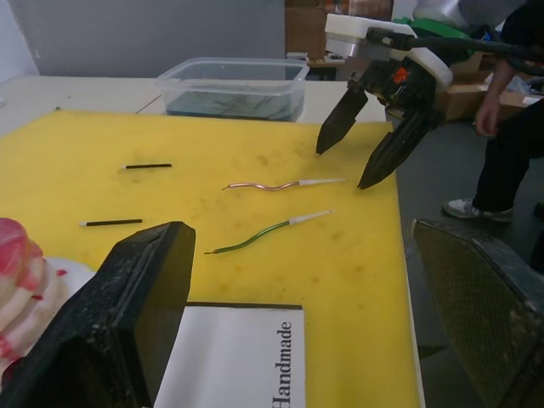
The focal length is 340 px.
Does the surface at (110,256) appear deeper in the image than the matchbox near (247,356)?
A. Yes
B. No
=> B
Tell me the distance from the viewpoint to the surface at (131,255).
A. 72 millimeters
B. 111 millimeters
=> A
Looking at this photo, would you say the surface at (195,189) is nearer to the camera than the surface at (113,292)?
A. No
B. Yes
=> A
